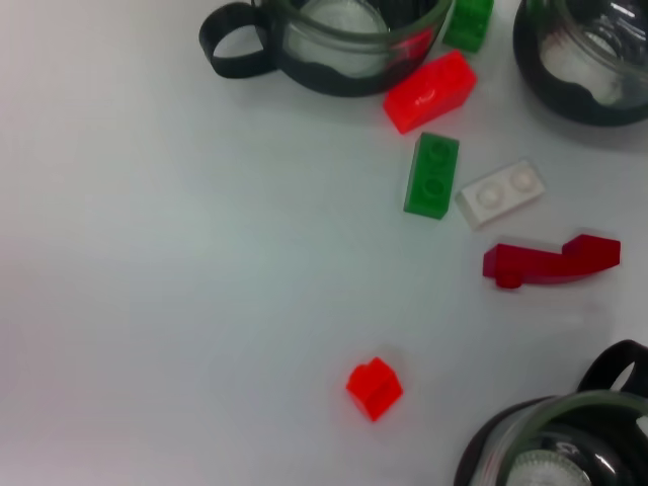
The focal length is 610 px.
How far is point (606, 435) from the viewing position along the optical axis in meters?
0.203

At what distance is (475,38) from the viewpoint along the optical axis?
0.262 m

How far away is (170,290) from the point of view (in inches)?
9.03

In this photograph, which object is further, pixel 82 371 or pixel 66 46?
pixel 66 46

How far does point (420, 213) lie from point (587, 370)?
0.289 ft

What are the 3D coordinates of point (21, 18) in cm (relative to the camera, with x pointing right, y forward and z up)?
(-12.8, 25.6, 9.4)

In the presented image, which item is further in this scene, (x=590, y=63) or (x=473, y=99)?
(x=473, y=99)

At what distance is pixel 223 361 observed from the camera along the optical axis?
0.734 feet

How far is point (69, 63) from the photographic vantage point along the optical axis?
0.252 metres

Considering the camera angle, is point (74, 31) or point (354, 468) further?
point (74, 31)

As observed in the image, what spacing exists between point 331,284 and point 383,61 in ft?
0.283

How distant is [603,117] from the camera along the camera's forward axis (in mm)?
248

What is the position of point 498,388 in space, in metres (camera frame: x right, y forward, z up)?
(0.064, 0.234, -0.054)

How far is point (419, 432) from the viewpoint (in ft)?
0.738

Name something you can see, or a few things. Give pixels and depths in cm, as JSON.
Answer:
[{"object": "small red block", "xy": [374, 387], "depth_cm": 21.8}]

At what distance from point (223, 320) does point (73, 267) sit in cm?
5.8

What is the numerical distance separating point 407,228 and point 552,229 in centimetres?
6.1

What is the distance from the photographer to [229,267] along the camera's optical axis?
23.5 cm
